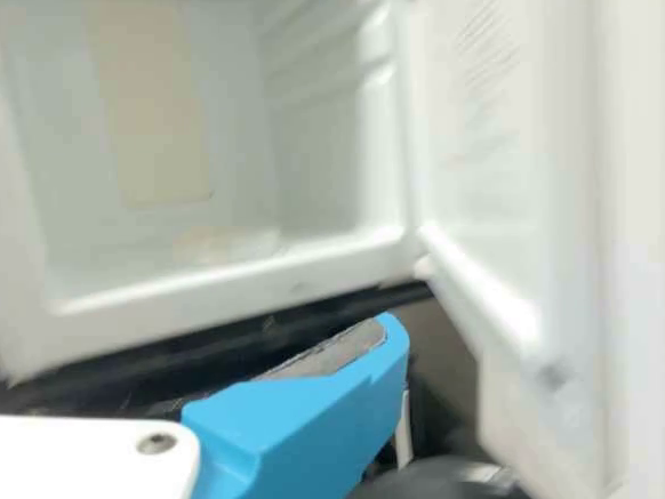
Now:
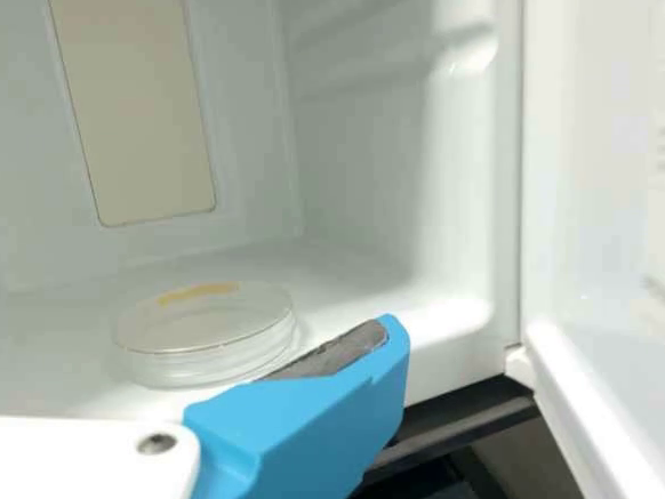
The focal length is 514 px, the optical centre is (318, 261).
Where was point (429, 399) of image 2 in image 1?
[366, 289]
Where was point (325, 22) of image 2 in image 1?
[290, 61]
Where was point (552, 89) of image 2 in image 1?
[422, 91]
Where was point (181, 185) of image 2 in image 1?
[186, 181]
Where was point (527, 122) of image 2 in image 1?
[412, 112]
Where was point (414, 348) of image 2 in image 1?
[354, 252]
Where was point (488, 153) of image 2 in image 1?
[393, 133]
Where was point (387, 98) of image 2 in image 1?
[335, 108]
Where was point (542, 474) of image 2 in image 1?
[450, 356]
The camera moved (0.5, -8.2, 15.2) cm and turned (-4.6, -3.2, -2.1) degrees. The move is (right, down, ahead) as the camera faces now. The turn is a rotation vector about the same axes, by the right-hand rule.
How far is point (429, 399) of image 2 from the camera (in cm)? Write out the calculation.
Same point in image 1: (366, 289)
Lens distortion: small
With the camera's turn undone = (366, 289) rotated by (4.6, 3.2, 2.1) degrees = (395, 250)
Shift in y = 250 - 399 = -149 px
Pixels from centre = 250 - 261 = -11 px
Depth = (focal length * move down - pixels from centre * move ahead) / shift = (514 * (-8.2) - (-11) * 15.2) / (-149) = (-4214.8 - (-167.2)) / (-149) = -4047.6 / (-149) = 27.2 cm
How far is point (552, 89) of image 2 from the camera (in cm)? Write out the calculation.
Same point in image 1: (422, 91)
Lens distortion: small
With the camera's turn undone = (422, 91) rotated by (4.6, 3.2, 2.1) degrees = (463, 46)
Shift in x = 463 - 552 = -89 px
Pixels from centre = 463 - 318 = 145 px
Depth = (focal length * move right - pixels from centre * move ahead) / shift = (514 * 0.5 - 145 * 15.2) / (-89) = (257 - 2204) / (-89) = -1947 / (-89) = 21.9 cm
